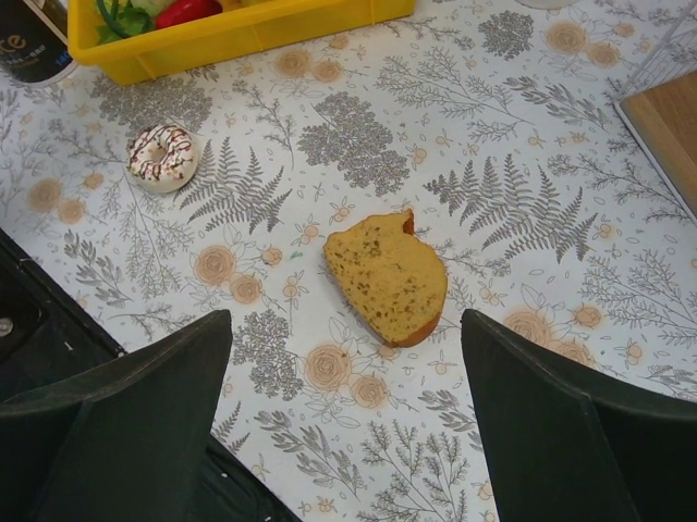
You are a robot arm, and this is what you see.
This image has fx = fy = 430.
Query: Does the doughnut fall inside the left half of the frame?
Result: yes
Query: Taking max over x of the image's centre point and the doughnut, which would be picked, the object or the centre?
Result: the centre
